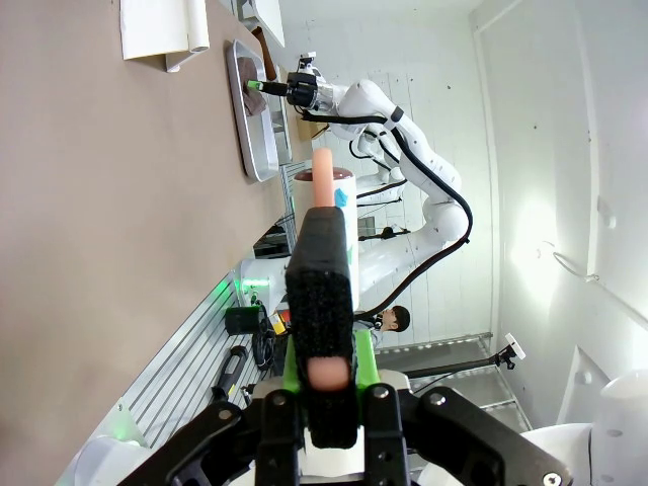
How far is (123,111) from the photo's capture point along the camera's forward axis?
0.356 m

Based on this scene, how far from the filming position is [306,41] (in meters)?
3.406

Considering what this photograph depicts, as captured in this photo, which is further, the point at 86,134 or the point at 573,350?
the point at 573,350

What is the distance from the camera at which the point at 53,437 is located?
208 millimetres

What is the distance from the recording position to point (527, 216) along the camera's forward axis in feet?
10.111

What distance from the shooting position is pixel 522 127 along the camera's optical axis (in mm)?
2819

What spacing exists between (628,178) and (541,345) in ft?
6.342

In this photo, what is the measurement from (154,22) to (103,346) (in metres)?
0.383

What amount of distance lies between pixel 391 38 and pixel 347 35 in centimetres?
46.2

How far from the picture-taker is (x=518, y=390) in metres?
3.550

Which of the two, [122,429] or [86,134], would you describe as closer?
[86,134]

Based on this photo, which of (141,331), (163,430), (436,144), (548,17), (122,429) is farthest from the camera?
(436,144)

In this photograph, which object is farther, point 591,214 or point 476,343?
point 476,343

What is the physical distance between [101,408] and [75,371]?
0.050 meters

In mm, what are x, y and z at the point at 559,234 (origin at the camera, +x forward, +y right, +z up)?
(2541, 1830, 224)

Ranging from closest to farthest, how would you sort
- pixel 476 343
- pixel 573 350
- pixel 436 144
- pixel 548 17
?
1. pixel 548 17
2. pixel 573 350
3. pixel 436 144
4. pixel 476 343

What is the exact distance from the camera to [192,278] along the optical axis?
1.703 ft

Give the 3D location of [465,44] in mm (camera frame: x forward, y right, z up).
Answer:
(3304, 1456, 2369)

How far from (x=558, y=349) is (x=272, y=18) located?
3190mm

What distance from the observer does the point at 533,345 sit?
10.470 feet

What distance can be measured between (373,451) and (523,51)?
3374mm

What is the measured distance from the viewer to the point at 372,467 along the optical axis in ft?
0.247

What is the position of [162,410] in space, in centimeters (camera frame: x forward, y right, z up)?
(57.9, -30.6, -26.9)
